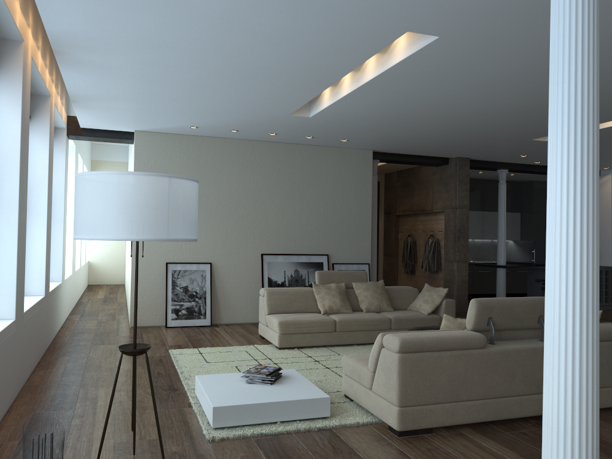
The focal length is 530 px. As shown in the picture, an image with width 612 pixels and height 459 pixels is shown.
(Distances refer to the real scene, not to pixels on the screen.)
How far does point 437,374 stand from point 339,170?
18.9 feet

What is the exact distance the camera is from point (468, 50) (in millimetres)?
4450

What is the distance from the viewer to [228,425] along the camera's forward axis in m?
3.79

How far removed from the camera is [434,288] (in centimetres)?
760

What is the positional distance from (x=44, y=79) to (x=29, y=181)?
121 cm

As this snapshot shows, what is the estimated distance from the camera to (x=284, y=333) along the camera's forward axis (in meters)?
6.52

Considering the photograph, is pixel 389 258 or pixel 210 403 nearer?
pixel 210 403

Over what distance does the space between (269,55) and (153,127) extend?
3730 mm

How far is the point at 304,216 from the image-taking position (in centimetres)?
897

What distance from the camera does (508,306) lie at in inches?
167

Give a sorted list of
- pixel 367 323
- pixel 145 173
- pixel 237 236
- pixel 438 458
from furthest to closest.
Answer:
pixel 237 236 → pixel 367 323 → pixel 438 458 → pixel 145 173

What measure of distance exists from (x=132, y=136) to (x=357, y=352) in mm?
4850

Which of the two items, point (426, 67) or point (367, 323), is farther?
point (367, 323)

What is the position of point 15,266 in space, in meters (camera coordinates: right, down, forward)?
(-2.41, 0.30, 4.40)

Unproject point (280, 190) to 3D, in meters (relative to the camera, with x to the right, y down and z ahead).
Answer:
(-0.42, -0.65, 8.83)

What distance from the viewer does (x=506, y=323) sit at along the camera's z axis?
4271 mm

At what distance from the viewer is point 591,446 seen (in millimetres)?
1790

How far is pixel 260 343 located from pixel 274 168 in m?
3.10

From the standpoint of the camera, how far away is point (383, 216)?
12.7m

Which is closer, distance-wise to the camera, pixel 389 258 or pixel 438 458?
pixel 438 458

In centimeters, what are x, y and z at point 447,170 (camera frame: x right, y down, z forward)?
(276, -115, 1029)

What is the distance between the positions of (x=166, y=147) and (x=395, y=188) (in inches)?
230

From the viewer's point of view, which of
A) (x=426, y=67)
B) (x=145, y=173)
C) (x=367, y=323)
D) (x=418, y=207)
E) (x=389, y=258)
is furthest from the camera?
(x=389, y=258)
